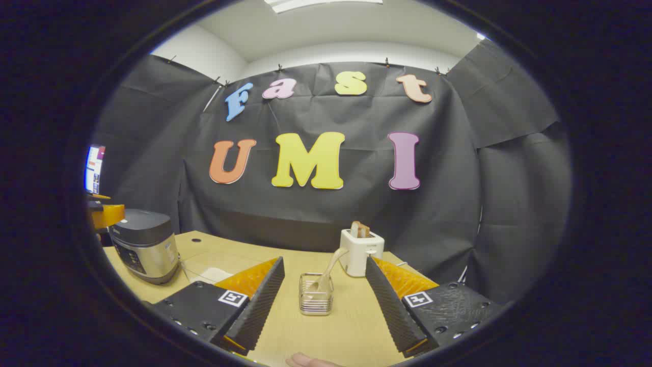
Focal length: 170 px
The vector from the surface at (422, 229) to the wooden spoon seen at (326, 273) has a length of 22.6 inches.
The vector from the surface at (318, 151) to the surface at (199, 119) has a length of 37.8 inches.
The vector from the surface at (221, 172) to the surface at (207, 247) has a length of 19.1 inches.
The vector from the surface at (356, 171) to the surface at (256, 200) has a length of 20.5 inches.
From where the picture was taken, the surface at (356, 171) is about 29.1 inches away.
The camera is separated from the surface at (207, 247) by 22.3 inches.
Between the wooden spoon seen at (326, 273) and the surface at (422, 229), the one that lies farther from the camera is the surface at (422, 229).
